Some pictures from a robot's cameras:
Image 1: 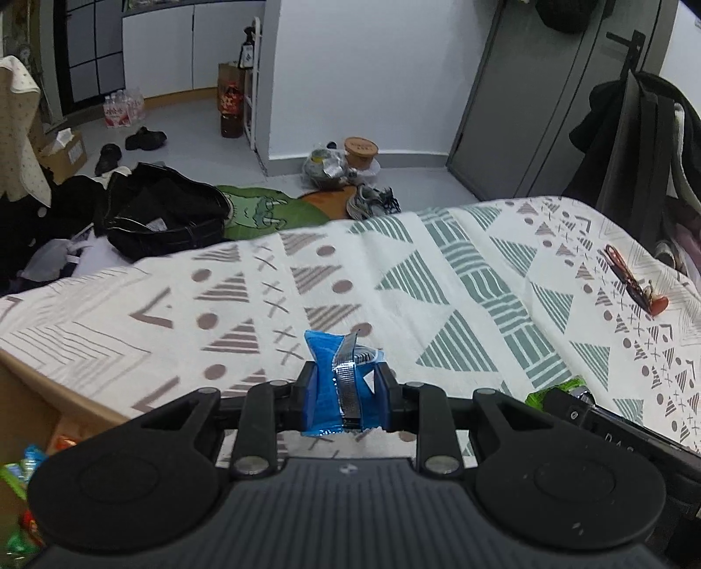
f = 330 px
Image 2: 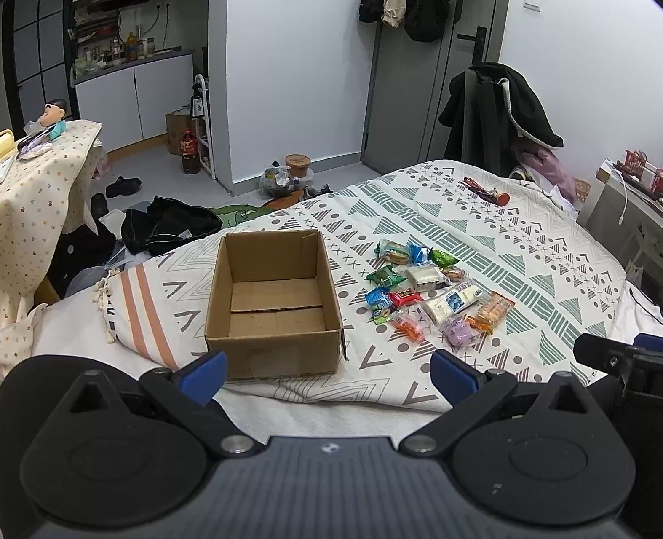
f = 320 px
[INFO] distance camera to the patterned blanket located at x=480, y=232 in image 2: 67.0 cm.
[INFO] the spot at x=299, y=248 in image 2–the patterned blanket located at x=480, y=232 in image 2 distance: 43.9 cm.
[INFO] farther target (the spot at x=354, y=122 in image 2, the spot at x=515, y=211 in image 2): The spot at x=354, y=122 in image 2.
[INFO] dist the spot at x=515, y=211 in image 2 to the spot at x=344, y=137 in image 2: 132.4 cm.
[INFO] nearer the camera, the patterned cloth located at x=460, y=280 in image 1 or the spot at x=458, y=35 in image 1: The patterned cloth located at x=460, y=280 in image 1.
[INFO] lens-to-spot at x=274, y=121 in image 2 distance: 147.6 cm.
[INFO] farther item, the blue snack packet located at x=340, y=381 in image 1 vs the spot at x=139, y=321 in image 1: The spot at x=139, y=321 in image 1.
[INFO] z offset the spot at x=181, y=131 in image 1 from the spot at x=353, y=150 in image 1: 28.4 cm.
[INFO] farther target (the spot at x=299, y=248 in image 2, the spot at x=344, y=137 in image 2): The spot at x=344, y=137 in image 2.
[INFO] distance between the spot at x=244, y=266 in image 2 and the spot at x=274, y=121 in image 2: 125.3 cm.
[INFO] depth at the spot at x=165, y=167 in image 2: 181.8 cm.
